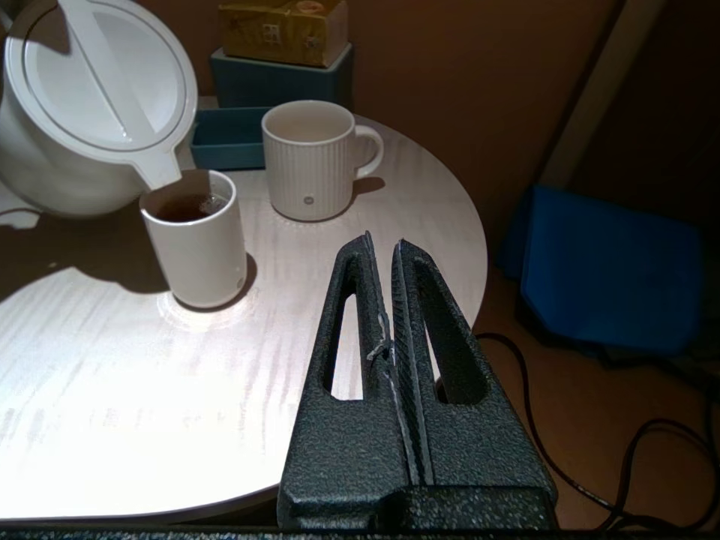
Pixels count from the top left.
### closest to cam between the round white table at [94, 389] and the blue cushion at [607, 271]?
the round white table

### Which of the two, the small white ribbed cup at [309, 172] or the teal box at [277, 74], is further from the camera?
the teal box

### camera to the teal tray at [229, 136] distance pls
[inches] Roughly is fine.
23 in

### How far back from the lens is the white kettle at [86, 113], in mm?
286 mm

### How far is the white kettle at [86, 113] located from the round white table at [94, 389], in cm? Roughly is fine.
20 cm

